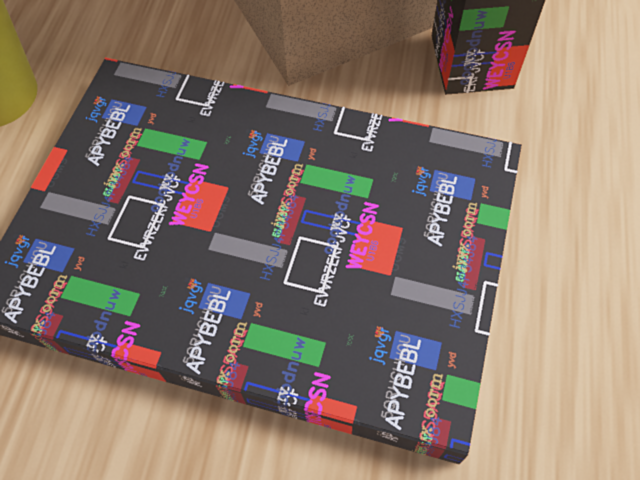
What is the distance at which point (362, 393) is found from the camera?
0.27 meters

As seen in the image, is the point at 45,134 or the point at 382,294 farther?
the point at 45,134

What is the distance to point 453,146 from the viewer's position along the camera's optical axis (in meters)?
0.33

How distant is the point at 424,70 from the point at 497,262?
0.14 meters

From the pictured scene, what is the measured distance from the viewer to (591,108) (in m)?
0.36

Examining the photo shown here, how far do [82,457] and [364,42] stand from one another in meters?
0.26

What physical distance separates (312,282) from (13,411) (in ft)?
0.47

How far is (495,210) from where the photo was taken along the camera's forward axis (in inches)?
12.10

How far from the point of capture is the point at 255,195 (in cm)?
31.4

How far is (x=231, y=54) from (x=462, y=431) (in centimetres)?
24.6

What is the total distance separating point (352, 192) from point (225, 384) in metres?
0.11

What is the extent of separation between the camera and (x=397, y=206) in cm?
30.9

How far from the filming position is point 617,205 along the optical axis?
332mm

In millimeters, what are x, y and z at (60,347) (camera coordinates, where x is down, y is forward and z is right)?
(47, 293, -115)

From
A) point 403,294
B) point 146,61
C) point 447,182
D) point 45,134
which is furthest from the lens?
point 146,61

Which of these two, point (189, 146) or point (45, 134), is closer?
point (189, 146)

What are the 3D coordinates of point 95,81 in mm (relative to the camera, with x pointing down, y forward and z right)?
(-84, 349, -118)

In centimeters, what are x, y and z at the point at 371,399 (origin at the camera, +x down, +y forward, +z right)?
(6.4, 26.7, 2.1)

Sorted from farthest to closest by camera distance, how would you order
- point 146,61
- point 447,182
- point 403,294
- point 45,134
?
point 146,61 → point 45,134 → point 447,182 → point 403,294

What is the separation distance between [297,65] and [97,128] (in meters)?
0.11

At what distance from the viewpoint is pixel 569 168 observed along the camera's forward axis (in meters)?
0.34

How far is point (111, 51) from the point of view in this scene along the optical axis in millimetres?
388

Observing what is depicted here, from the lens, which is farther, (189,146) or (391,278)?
(189,146)
